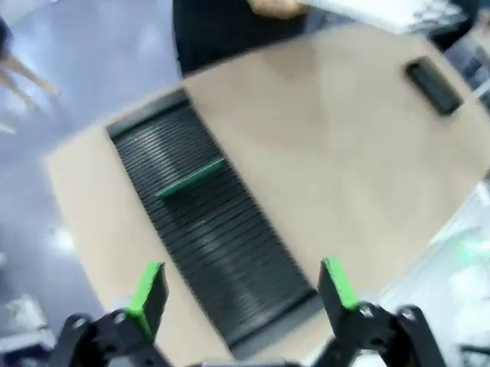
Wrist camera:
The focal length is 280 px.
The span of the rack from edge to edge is 17.1 cm.
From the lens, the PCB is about 46.2 cm away.
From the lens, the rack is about 46.2 cm away.
